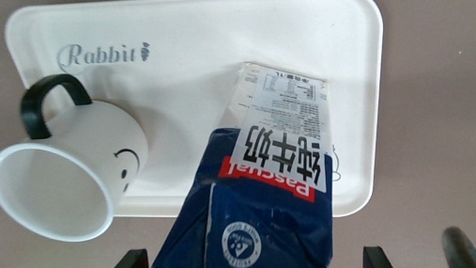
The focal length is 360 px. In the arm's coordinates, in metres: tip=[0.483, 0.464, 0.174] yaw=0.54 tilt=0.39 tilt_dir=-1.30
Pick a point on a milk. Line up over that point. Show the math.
Milk: pixel (260, 204)
Going straight down, the gripper lands at: (256, 253)
Offset right in the picture ≈ 0.002 m
Offset up in the picture ≈ 0.022 m
Picture right, in the arm's axes = (cos(yaw), sin(yaw)) = (cos(0.54), sin(0.54)) = (0.858, 0.514)
Picture up, in the arm's axes = (-sin(yaw), cos(yaw)) = (-0.514, 0.858)
Move = offset right × picture right + offset up × picture up = 0.002 × (0.858, 0.514) + 0.022 × (-0.514, 0.858) = (-0.010, 0.020) m
Goal = tip + move = (0.483, 0.464) + (-0.010, 0.020) = (0.473, 0.484) m
Distance to move = √((-0.010)² + 0.020²) = 0.022 m
Already lined up (within 0.02 m)? 0.022 ≥ 0.02, so no
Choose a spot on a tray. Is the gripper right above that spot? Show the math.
Tray: pixel (353, 24)
Going straight down, the gripper lands at: (256, 253)
Offset right in the picture ≈ 0.051 m
Offset up in the picture ≈ 0.062 m
Picture right, in the arm's axes = (cos(yaw), sin(yaw)) = (cos(0.54), sin(0.54)) = (0.858, 0.514)
Picture up, in the arm's axes = (-sin(yaw), cos(yaw)) = (-0.514, 0.858)
Move = offset right × picture right + offset up × picture up = 0.051 × (0.858, 0.514) + 0.062 × (-0.514, 0.858) = (0.012, 0.079) m
Goal = tip + move = (0.483, 0.464) + (0.012, 0.079) = (0.495, 0.543) m
Distance to move = √(0.012² + 0.079²) = 0.080 m
Lined up (within 0.02 m)? 0.080 ≥ 0.02, so no
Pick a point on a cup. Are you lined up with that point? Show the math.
Cup: pixel (68, 177)
Going straight down, the gripper lands at: (256, 253)
Offset right in the picture ≈ -0.186 m
Offset up in the picture ≈ -0.060 m (measured parallel to the ground, though from here the point appears above the landing spot)
Picture right, in the arm's axes = (cos(yaw), sin(yaw)) = (cos(0.54), sin(0.54)) = (0.858, 0.514)
Picture up, in the arm's axes = (-sin(yaw), cos(yaw)) = (-0.514, 0.858)
Move = offset right × picture right + offset up × picture up = -0.186 × (0.858, 0.514) + (-0.060) × (-0.514, 0.858) = (-0.129, -0.147) m
Goal = tip + move = (0.483, 0.464) + (-0.129, -0.147) = (0.354, 0.317) m
Distance to move = √((-0.129)² + (-0.147)²) = 0.196 m
Lined up (within 0.02 m)? 0.196 ≥ 0.02, so no
